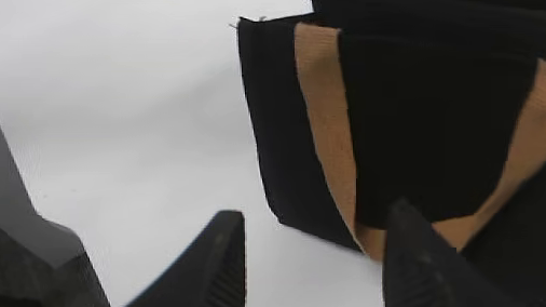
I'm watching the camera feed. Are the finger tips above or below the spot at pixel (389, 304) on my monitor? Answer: above
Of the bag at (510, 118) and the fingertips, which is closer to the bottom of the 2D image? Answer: the fingertips
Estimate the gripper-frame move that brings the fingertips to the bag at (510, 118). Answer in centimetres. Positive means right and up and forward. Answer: 10.1, -2.7, 14.6
